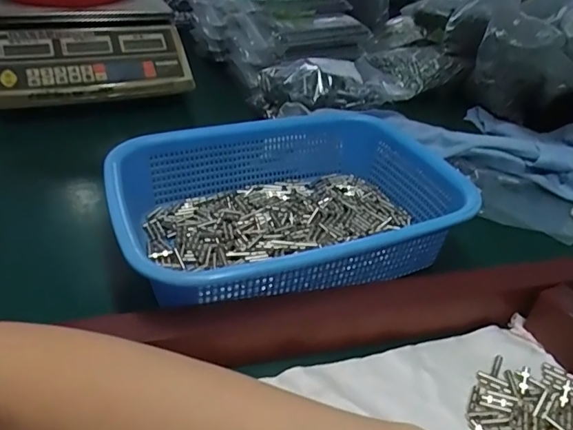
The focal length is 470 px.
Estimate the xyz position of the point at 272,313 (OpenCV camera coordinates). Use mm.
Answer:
(-10, 68, 320)

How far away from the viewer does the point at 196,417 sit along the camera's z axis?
20.3cm

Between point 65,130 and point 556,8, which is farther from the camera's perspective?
point 556,8

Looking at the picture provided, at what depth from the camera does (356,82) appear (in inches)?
23.75

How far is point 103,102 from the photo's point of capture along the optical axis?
0.621 meters

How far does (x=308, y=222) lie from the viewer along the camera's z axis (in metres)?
0.442

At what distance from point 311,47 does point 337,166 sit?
0.827ft

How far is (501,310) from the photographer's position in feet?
1.172

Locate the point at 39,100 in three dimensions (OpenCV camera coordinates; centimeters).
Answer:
(-30.8, -14.2, 58.1)

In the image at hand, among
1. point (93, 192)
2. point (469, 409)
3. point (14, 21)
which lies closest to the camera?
point (469, 409)

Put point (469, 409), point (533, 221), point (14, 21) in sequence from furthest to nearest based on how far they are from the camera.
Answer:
point (14, 21) → point (533, 221) → point (469, 409)

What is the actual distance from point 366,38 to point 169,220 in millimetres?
454

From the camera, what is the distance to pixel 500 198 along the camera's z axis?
50.7cm

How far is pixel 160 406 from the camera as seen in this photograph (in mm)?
203

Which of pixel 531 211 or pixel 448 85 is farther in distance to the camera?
pixel 448 85

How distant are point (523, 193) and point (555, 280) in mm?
191

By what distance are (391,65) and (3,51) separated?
545 mm

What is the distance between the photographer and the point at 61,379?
0.194 metres

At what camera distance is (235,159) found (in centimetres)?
47.7

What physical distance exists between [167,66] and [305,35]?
7.97 inches

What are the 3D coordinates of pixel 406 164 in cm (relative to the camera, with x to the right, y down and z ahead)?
(12.9, -5.4, 50.1)

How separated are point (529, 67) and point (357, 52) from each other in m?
0.245

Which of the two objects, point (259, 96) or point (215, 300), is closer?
point (215, 300)
